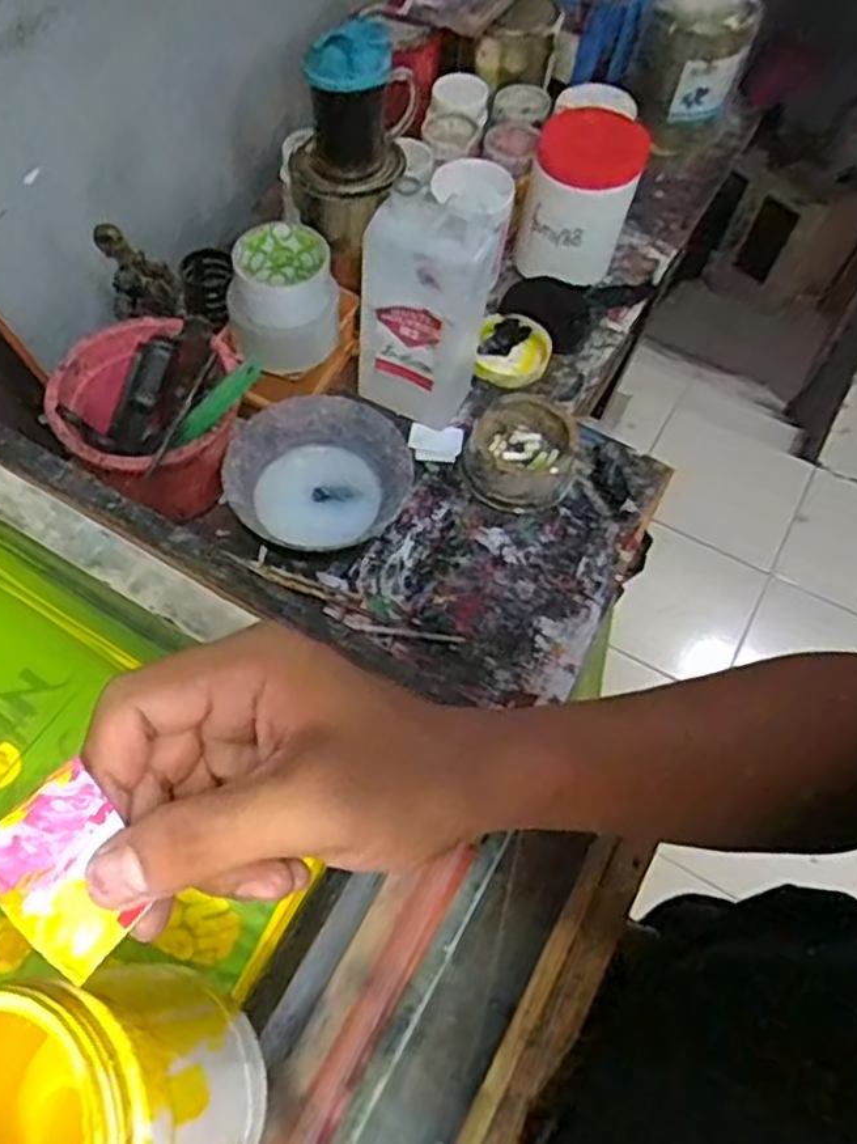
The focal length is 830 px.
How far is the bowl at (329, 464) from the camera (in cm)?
73.2
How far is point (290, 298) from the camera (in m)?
0.71
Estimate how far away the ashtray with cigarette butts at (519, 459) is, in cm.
74.5
